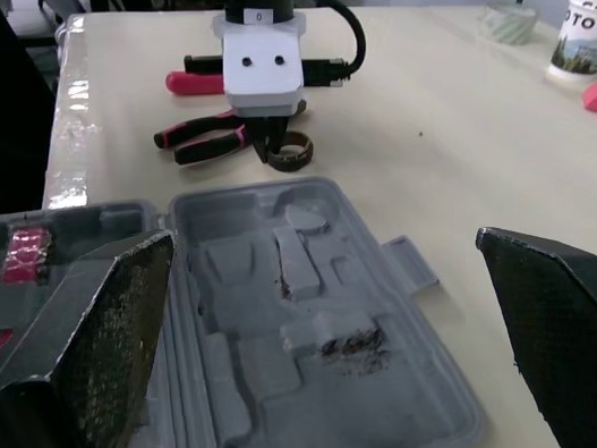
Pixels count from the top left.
estimated depth of pixel x=438, y=346: 22.7 centimeters
pixel x=298, y=150 vs pixel x=338, y=382 nearer: pixel x=338, y=382
camera depth of pixel x=65, y=155: 36.9 centimeters
